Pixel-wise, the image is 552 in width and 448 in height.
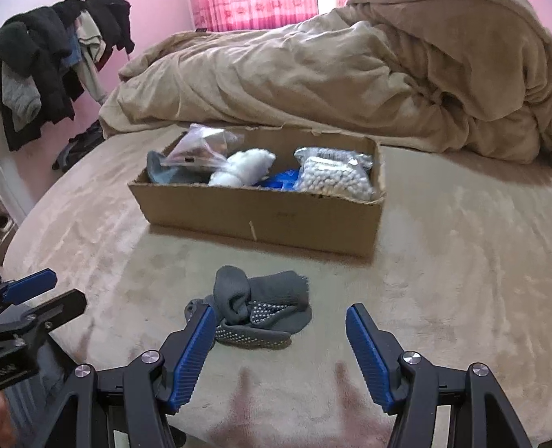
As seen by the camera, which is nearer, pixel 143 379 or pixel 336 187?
pixel 143 379

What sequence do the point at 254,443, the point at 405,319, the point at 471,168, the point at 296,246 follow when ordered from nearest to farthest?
the point at 254,443, the point at 405,319, the point at 296,246, the point at 471,168

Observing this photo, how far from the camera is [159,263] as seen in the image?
9.65 inches

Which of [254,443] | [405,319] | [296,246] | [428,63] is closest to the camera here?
[254,443]

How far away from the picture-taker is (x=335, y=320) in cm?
18.9

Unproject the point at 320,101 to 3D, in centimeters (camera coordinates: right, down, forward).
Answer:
(7.4, -21.0, 38.7)

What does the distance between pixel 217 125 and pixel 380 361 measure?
53.8 cm

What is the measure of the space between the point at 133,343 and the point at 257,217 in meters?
0.17

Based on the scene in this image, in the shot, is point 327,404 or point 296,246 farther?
point 296,246

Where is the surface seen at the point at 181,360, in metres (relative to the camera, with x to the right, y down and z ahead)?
(-0.033, 0.046, 0.073)

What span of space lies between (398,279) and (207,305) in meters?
0.17

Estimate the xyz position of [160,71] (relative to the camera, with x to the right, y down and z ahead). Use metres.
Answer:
(-0.292, -0.392, 0.506)

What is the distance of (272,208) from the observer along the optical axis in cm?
20.7

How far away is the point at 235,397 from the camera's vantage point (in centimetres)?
15.6

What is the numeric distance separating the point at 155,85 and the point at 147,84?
0.05 metres

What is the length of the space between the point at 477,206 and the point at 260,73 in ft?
1.39

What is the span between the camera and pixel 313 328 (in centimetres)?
18.7

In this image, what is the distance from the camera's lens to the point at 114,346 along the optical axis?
0.613 ft

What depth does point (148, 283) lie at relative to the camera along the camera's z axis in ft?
0.75

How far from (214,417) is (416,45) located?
0.58 meters

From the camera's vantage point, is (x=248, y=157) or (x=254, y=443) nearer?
(x=254, y=443)

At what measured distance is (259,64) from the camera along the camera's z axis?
0.41 metres

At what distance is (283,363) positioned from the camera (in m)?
0.17
